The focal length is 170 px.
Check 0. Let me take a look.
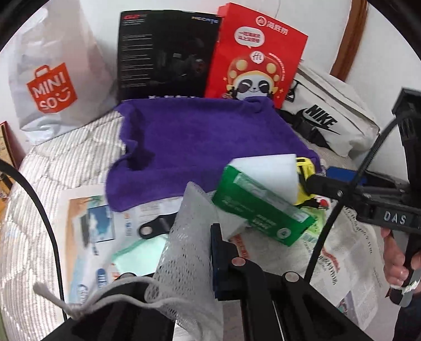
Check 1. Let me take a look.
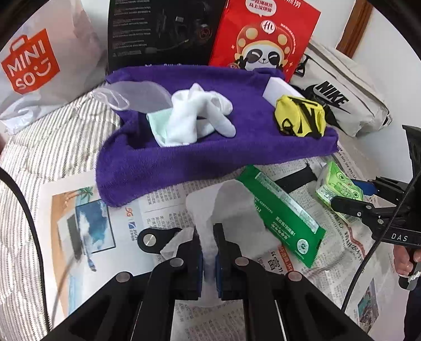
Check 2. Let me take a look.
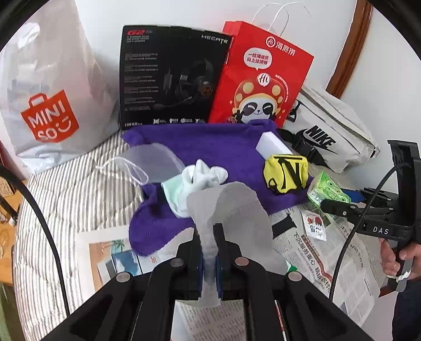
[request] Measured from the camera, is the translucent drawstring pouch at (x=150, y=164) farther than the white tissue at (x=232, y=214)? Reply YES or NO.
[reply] YES
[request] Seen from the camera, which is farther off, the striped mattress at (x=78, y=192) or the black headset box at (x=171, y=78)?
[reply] the black headset box
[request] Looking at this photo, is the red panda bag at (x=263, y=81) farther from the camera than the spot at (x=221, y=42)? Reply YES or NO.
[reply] YES
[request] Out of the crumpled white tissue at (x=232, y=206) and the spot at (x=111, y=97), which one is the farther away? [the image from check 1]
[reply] the spot at (x=111, y=97)
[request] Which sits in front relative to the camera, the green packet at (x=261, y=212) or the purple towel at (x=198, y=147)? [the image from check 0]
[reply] the green packet
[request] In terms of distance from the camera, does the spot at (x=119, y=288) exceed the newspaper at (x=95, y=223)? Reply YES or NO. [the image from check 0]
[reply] NO
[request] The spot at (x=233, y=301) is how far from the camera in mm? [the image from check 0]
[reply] 137 millimetres
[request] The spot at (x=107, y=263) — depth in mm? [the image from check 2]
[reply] 168 millimetres
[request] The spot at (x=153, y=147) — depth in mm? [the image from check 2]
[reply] 289 millimetres
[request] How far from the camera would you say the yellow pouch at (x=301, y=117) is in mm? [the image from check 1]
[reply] 225 millimetres
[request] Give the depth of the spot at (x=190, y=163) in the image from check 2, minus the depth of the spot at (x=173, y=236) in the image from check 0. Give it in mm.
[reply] 222 millimetres
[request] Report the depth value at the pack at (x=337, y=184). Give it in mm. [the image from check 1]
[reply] 157 millimetres
